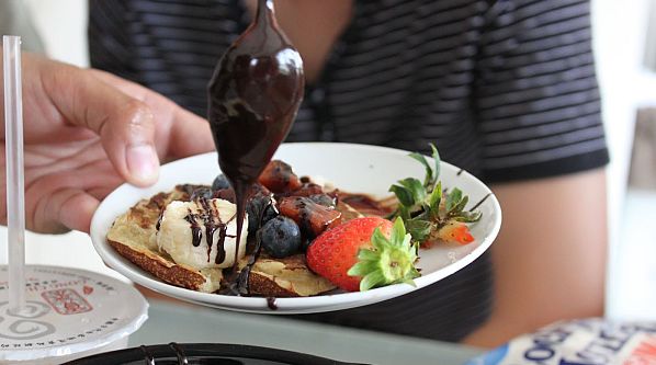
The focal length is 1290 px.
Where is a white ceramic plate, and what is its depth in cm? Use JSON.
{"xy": [341, 175], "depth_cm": 61.8}
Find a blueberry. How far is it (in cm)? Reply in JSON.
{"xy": [280, 237], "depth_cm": 51.7}
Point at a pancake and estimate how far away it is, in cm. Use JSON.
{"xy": [206, 280], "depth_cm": 50.0}
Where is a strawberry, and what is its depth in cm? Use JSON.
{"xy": [364, 254], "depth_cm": 48.3}
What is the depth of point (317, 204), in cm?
54.0
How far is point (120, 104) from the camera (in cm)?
60.3
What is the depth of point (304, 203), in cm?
53.7
